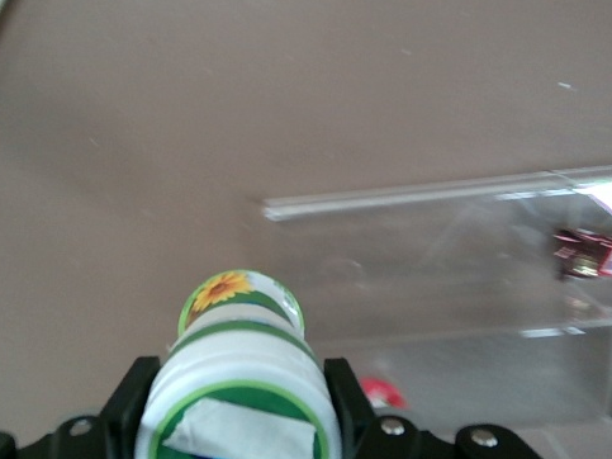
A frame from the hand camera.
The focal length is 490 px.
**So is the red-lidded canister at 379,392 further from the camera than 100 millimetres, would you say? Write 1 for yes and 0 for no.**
1

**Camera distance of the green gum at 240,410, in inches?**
The green gum at 240,410 sits about 5.0 inches away.

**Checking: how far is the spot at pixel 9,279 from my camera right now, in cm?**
It's about 40.6 centimetres away.

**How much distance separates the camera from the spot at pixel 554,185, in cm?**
The spot at pixel 554,185 sits about 39.8 centimetres away.

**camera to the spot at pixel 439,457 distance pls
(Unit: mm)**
Maybe 106 millimetres.

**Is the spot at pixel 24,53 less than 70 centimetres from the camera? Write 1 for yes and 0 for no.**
1

